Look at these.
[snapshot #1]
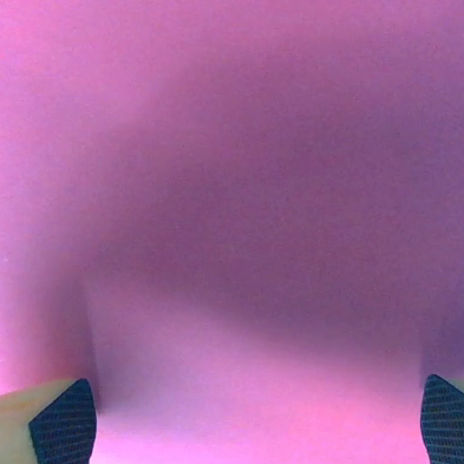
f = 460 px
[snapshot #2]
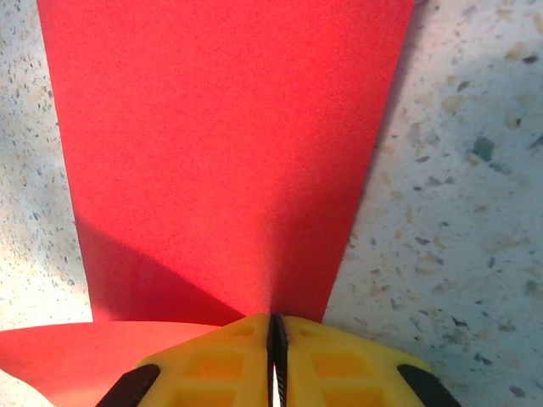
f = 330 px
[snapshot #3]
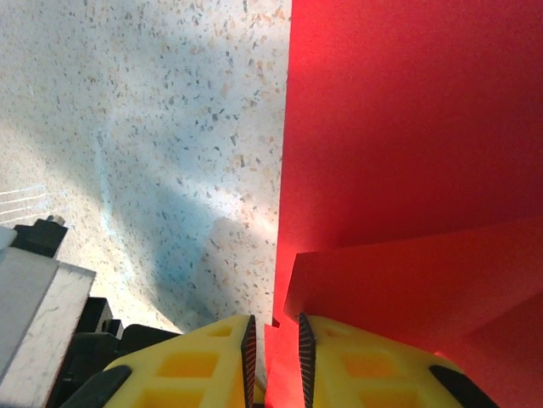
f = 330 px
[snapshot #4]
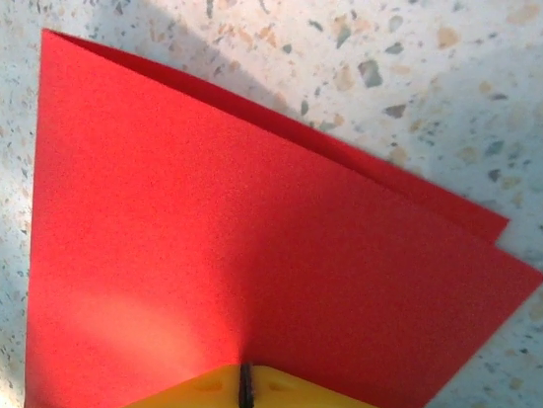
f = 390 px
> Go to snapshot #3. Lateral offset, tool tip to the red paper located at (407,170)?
right by 2.8 centimeters
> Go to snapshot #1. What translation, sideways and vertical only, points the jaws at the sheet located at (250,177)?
left by 0.2 centimeters and up by 4.3 centimeters
